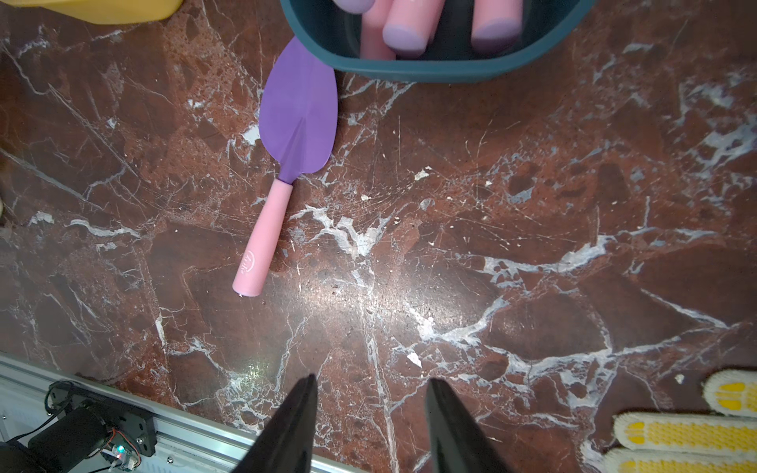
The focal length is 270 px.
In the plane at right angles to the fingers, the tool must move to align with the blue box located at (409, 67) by 2 cm right and 10 cm up.
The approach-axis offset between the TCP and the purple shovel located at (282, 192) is 16 cm.
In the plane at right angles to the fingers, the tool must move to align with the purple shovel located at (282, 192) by 8 cm left and 2 cm up.
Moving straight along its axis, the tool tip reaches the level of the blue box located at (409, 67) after 10 cm.
